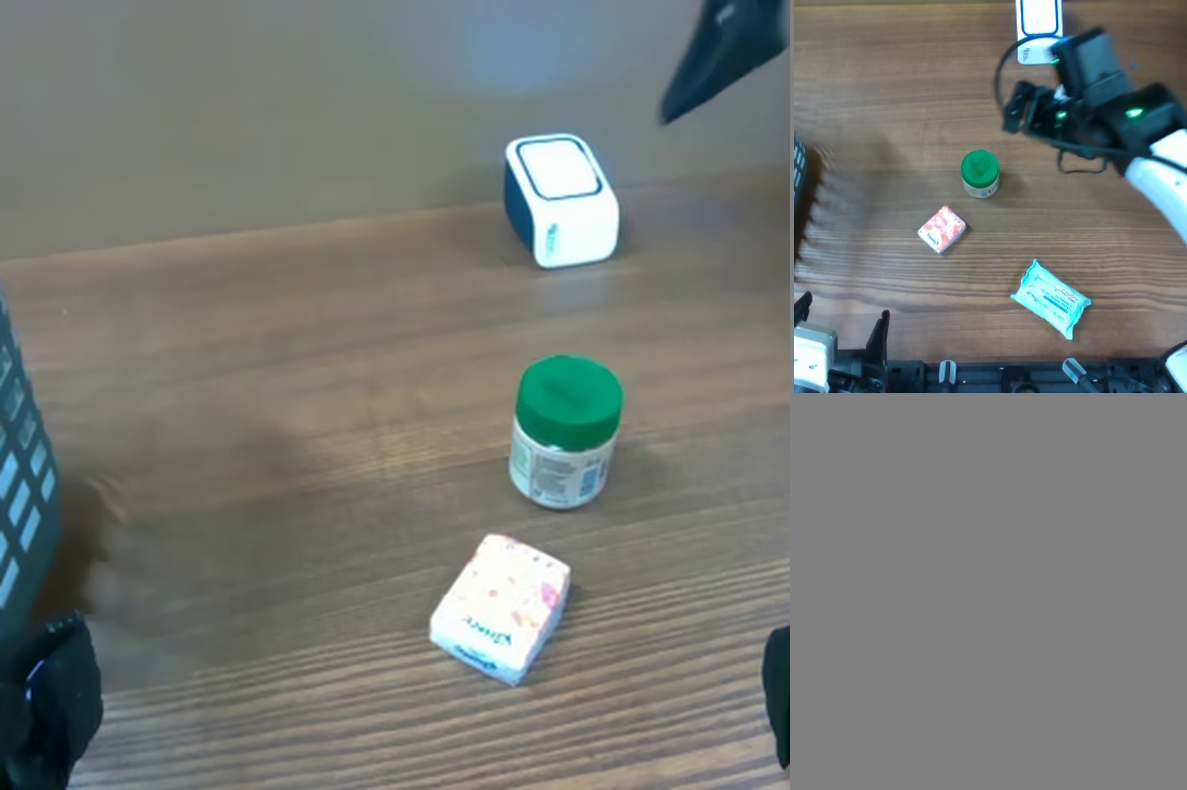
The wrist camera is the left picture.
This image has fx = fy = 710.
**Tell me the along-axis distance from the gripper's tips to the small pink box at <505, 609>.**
235 mm.

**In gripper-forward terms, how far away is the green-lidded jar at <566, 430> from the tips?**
308 mm.

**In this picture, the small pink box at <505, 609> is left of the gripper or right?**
Right.

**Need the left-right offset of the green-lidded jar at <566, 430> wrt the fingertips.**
Right: 74 mm.

